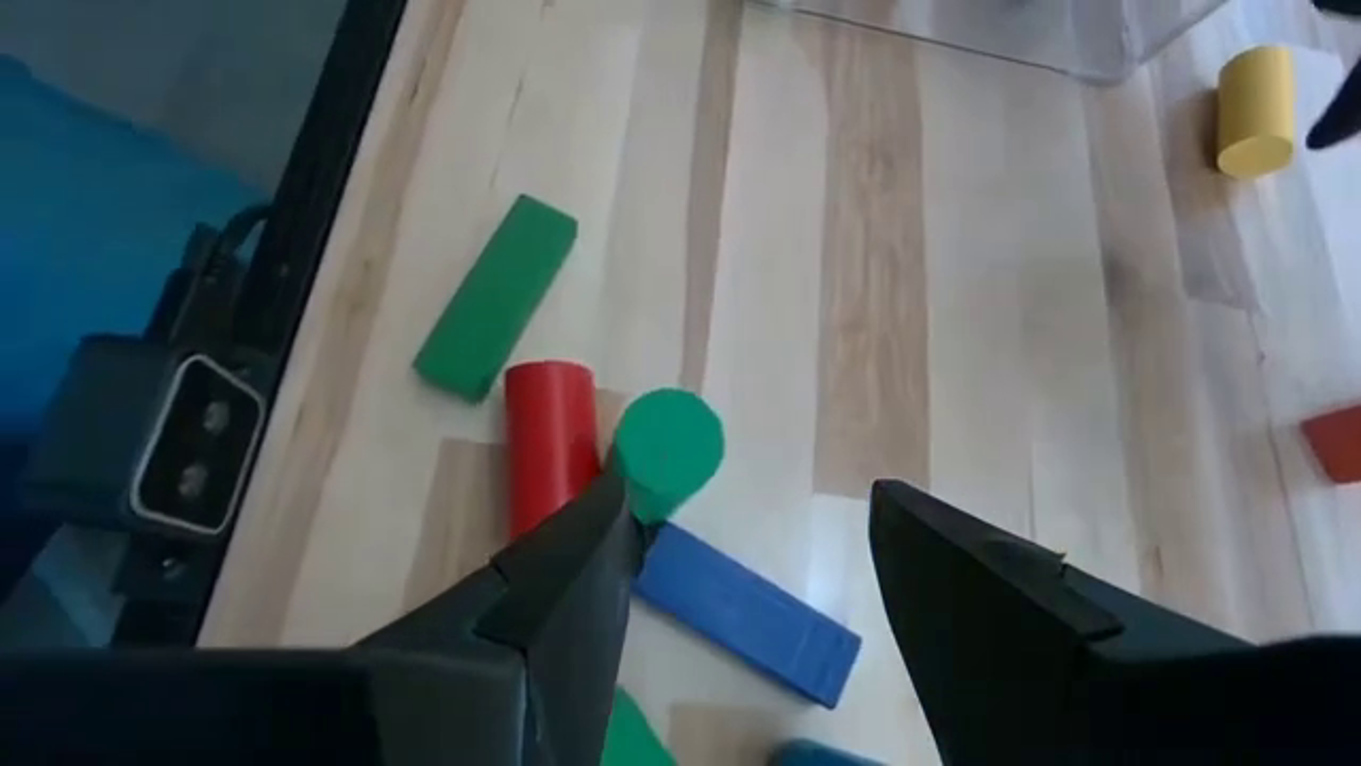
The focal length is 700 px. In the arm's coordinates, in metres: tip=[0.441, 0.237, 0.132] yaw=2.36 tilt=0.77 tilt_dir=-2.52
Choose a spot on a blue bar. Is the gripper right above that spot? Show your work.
Blue bar: at (743, 613)
Where the gripper would land: (669, 589)
Offset right in the image ≈ 0.024 m
Offset up in the image ≈ -0.007 m
Image right, in the arm's axes = (cos(yaw), sin(yaw)) = (cos(2.36), sin(2.36)) = (-0.710, 0.704)
Image up, in the arm's axes = (-sin(yaw), cos(yaw)) = (-0.704, -0.710)
Move = offset right × image right + offset up × image up = 0.024 × (-0.710, 0.704) + (-0.007) × (-0.704, -0.710) = (-0.012, 0.022) m
Goal = tip + move = (0.441, 0.237) + (-0.012, 0.022) = (0.429, 0.259) m
Length of the move = √((-0.012)² + 0.022²) = 0.025 m
Lined up (within 0.02 m)? 0.025 ≥ 0.02, so no
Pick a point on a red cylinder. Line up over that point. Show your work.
Red cylinder: at (549, 435)
Where the gripper would land: (669, 589)
Offset right in the image ≈ -0.039 m
Offset up in the image ≈ 0.043 m
Image right, in the arm's axes = (cos(yaw), sin(yaw)) = (cos(2.36), sin(2.36)) = (-0.710, 0.704)
Image up, in the arm's axes = (-sin(yaw), cos(yaw)) = (-0.704, -0.710)
Move = offset right × image right + offset up × image up = -0.039 × (-0.710, 0.704) + 0.043 × (-0.704, -0.710) = (-0.003, -0.058) m
Goal = tip + move = (0.441, 0.237) + (-0.003, -0.058) = (0.438, 0.179) m
Length of the move = √((-0.003)² + (-0.058)²) = 0.058 m
Lined up before moving (within 0.02 m)? 0.058 ≥ 0.02, so no
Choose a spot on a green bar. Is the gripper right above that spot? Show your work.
Green bar: at (494, 296)
Where the gripper would land: (669, 589)
Offset right in the image ≈ -0.062 m
Offset up in the image ≈ 0.095 m
Image right, in the arm's axes = (cos(yaw), sin(yaw)) = (cos(2.36), sin(2.36)) = (-0.710, 0.704)
Image up, in the arm's axes = (-sin(yaw), cos(yaw)) = (-0.704, -0.710)
Move = offset right × image right + offset up × image up = -0.062 × (-0.710, 0.704) + 0.095 × (-0.704, -0.710) = (-0.023, -0.111) m
Goal = tip + move = (0.441, 0.237) + (-0.023, -0.111) = (0.418, 0.126) m
Length of the move = √((-0.023)² + (-0.111)²) = 0.113 m
Lined up (within 0.02 m)? 0.113 ≥ 0.02, so no
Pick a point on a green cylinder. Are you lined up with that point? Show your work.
Green cylinder: at (668, 445)
Where the gripper would land: (669, 589)
Offset right in the image ≈ -0.006 m
Offset up in the image ≈ 0.032 m
Image right, in the arm's axes = (cos(yaw), sin(yaw)) = (cos(2.36), sin(2.36)) = (-0.710, 0.704)
Image up, in the arm's axes = (-sin(yaw), cos(yaw)) = (-0.704, -0.710)
Move = offset right × image right + offset up × image up = -0.006 × (-0.710, 0.704) + 0.032 × (-0.704, -0.710) = (-0.018, -0.027) m
Goal = tip + move = (0.441, 0.237) + (-0.018, -0.027) = (0.423, 0.210) m
Length of the move = √((-0.018)² + (-0.027)²) = 0.032 m
Lined up (within 0.02 m)? 0.032 ≥ 0.02, so no
